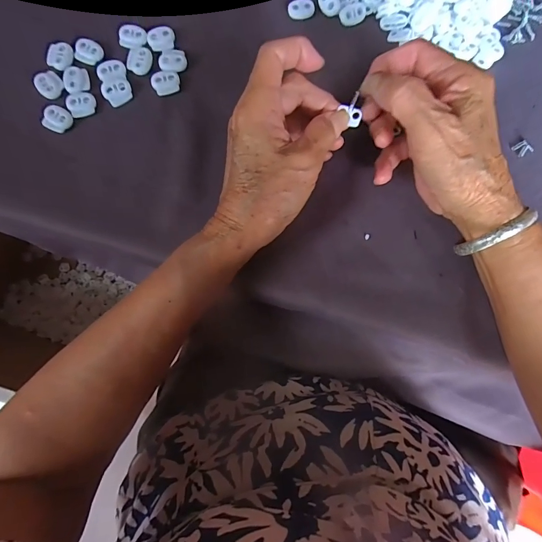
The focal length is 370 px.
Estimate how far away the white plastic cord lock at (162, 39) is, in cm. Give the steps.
Endpoints: (146, 39), (175, 39)
Physical size: about 2.3 cm
Size in the image = 175 - 146 = 29 px
Distance from the camera = focal length * physical size / size in the image = 370 * 2.3 / 29 = 29.3 cm
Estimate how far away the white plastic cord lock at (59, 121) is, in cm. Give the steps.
Endpoints: (43, 112), (72, 125)
Physical size: about 2.6 cm
Size in the image = sqrt((72 - 43)^2 + (125 - 112)^2) = 32 px
Distance from the camera = focal length * physical size / size in the image = 370 * 2.6 / 32 = 30.1 cm
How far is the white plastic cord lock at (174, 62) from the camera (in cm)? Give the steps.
Endpoints: (158, 62), (187, 62)
Physical size: about 2.4 cm
Size in the image = 187 - 158 = 29 px
Distance from the camera = focal length * physical size / size in the image = 370 * 2.4 / 29 = 30.6 cm
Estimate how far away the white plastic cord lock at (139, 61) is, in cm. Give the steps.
Endpoints: (140, 46), (140, 76)
Physical size: about 2.4 cm
Size in the image = 76 - 46 = 30 px
Distance from the camera = focal length * physical size / size in the image = 370 * 2.4 / 30 = 29.6 cm
